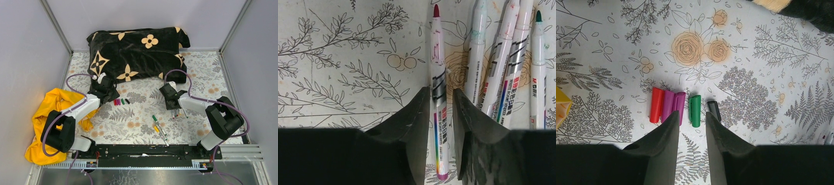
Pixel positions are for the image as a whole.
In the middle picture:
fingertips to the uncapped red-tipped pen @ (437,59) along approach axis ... 0.012 m
